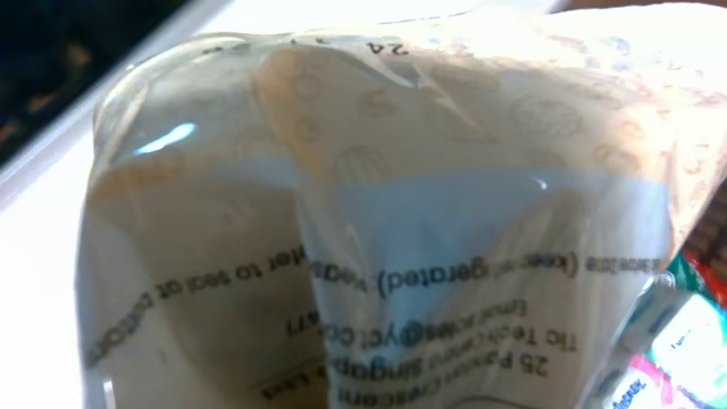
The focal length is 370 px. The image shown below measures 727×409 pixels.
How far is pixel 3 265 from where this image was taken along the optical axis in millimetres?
345

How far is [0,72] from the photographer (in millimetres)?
355

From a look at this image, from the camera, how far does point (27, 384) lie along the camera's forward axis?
0.360 m
